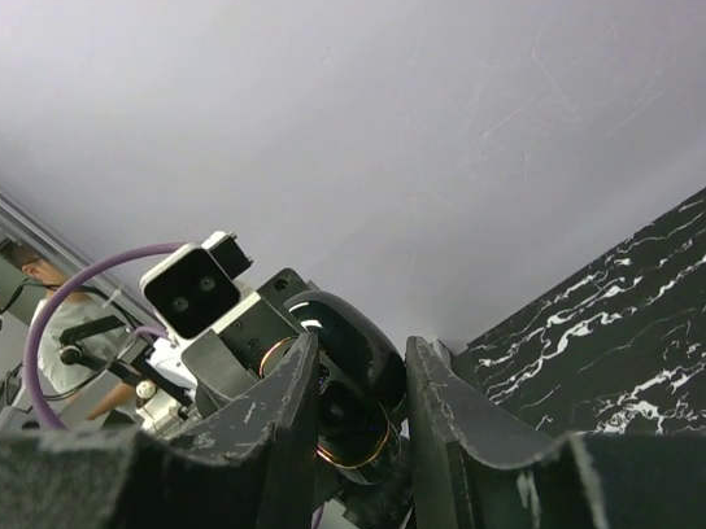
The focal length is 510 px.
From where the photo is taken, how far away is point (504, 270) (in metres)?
0.714

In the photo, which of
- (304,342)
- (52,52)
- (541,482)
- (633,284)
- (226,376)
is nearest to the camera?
(541,482)

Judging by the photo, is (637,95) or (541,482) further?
(637,95)

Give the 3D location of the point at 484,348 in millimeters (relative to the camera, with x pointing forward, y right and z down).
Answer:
(681, 179, 114)

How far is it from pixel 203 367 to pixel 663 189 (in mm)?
632

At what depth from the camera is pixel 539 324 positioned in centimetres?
63.7

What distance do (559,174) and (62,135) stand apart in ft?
2.083

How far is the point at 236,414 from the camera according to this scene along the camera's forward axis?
0.087m

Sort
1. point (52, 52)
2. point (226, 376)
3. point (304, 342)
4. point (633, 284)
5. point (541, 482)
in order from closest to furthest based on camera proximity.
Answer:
1. point (541, 482)
2. point (304, 342)
3. point (226, 376)
4. point (633, 284)
5. point (52, 52)

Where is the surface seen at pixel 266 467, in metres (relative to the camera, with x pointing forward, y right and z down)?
(0.064, -0.011, 0.026)

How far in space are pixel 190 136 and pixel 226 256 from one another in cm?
40.6

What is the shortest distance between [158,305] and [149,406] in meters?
1.168

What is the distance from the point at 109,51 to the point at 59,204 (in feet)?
0.728

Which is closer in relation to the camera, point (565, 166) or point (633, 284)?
point (633, 284)

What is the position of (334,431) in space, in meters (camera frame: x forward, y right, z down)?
(0.151, -0.006, 0.050)

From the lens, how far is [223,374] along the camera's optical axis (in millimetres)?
233

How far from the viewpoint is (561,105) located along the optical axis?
61.2 centimetres

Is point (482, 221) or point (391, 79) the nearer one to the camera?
point (391, 79)

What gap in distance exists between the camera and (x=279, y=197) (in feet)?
2.232

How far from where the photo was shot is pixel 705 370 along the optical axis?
0.439 meters

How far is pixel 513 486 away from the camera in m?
0.044

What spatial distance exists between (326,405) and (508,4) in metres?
0.563

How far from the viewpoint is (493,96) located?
2.003 ft
